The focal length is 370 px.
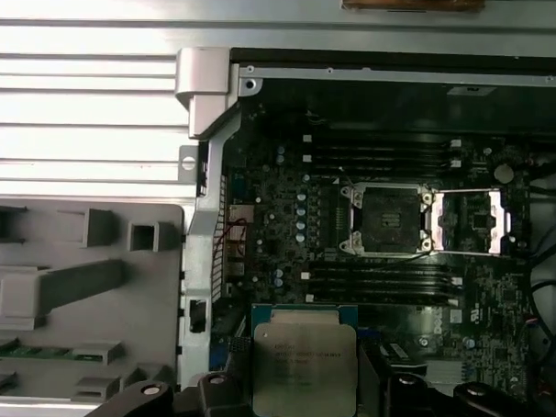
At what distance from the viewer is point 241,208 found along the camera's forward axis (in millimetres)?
345

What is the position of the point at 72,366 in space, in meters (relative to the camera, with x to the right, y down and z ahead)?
(-0.217, 0.166, 0.383)

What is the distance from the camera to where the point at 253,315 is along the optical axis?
156 mm

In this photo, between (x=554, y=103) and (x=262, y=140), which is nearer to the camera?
(x=554, y=103)

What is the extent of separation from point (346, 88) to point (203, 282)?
0.519ft

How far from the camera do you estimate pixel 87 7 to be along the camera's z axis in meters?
0.415

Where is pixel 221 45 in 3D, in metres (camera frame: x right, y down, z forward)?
(-0.063, -0.183, 0.408)

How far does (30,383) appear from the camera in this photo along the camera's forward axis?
1.256 ft

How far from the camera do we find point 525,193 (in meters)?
0.369

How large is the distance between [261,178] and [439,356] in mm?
254

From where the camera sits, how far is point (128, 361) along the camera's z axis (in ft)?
1.254

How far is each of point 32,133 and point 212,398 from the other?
424 mm

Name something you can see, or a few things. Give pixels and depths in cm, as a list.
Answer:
- cpu [304, 368]: 14.8 cm

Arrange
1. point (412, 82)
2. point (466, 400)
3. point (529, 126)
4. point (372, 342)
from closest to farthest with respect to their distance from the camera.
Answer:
point (466, 400) → point (372, 342) → point (412, 82) → point (529, 126)

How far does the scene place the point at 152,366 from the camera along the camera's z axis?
37.9cm

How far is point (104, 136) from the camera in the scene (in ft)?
1.329

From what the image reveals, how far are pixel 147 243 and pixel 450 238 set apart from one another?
12.24 inches

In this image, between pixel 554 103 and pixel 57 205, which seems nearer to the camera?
pixel 554 103
